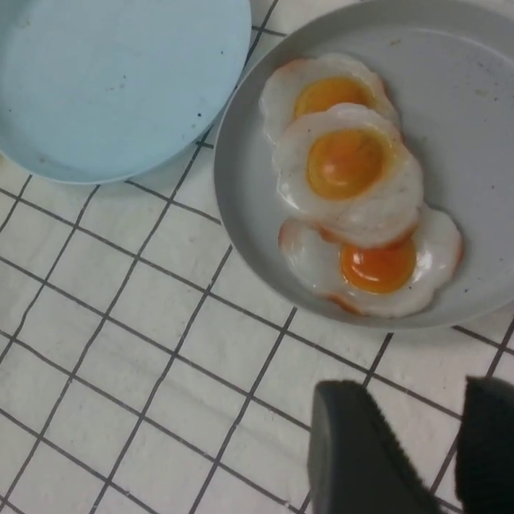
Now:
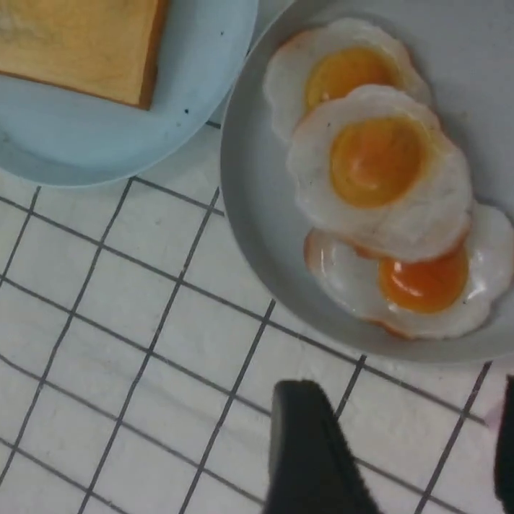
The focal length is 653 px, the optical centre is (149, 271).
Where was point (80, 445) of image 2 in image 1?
[102, 437]
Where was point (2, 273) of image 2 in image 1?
[44, 278]
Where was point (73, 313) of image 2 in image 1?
[106, 316]
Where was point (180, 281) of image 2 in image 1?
[207, 292]
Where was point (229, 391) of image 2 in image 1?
[247, 393]
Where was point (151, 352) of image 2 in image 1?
[176, 355]
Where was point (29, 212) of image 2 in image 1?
[75, 226]
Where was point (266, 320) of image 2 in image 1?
[285, 331]
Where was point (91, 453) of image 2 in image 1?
[112, 445]
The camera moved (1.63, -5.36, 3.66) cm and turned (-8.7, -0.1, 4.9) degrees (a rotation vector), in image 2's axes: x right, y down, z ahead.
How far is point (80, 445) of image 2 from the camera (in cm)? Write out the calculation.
In image 1: (102, 437)
Lens distortion: small
With the camera's turn undone = (102, 437) rotated by (8.7, 0.1, -4.9) degrees = (114, 338)
Shift in y = 338 - 445 = -107 px
Pixels from centre = 338 - 271 = 67 px
Depth = (focal length * move down - pixels from centre * move ahead) / shift = (653 * (-5.36) - 67 * 3.66) / (-107) = (-3500.08 - 245.22) / (-107) = -3745.3 / (-107) = 35.0 cm
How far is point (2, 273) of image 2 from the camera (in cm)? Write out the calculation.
In image 1: (44, 278)
Lens distortion: small
With the camera's turn undone = (44, 278) rotated by (8.7, 0.1, -4.9) degrees = (41, 187)
Shift in y = 187 - 273 = -86 px
Pixels from centre = 187 - 271 = -84 px
Depth = (focal length * move down - pixels from centre * move ahead) / shift = (653 * (-5.36) - (-84) * 3.66) / (-86) = (-3500.08 - (-307.44)) / (-86) = -3192.64 / (-86) = 37.1 cm
